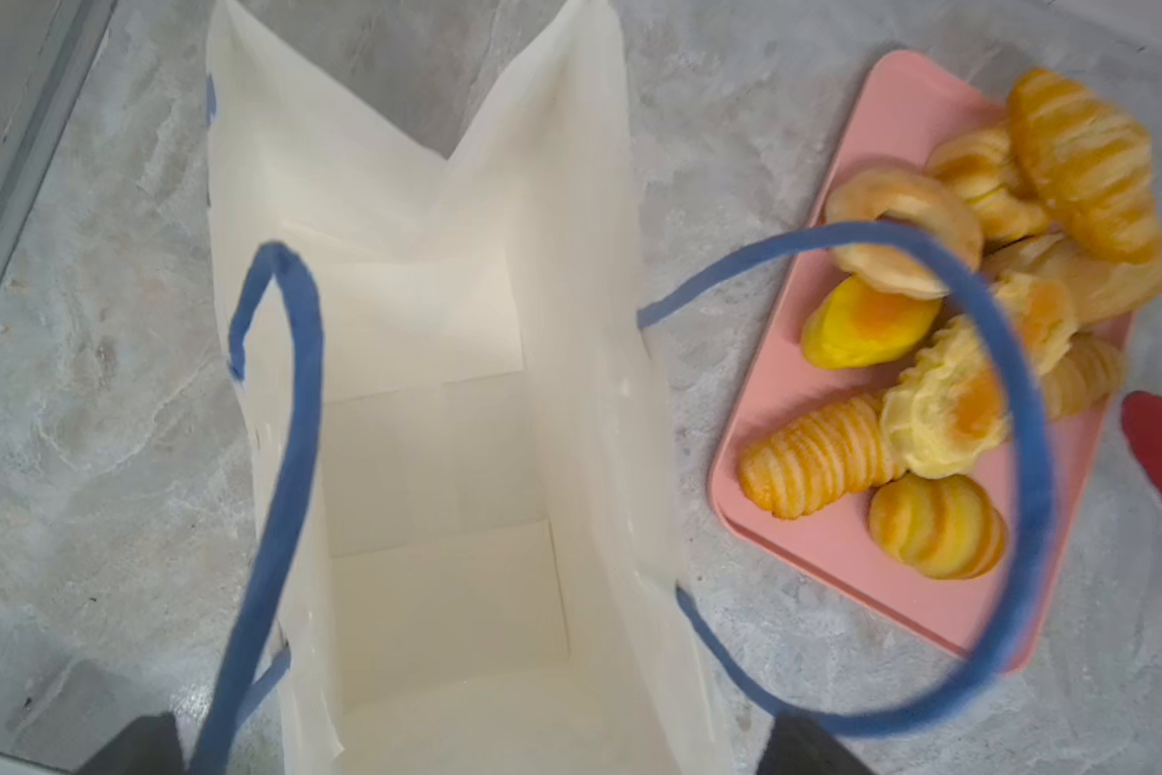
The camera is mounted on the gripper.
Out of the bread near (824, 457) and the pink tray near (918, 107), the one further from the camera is the pink tray.
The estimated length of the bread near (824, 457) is 10.2 centimeters.
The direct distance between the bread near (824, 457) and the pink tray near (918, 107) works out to 27.7 centimeters.
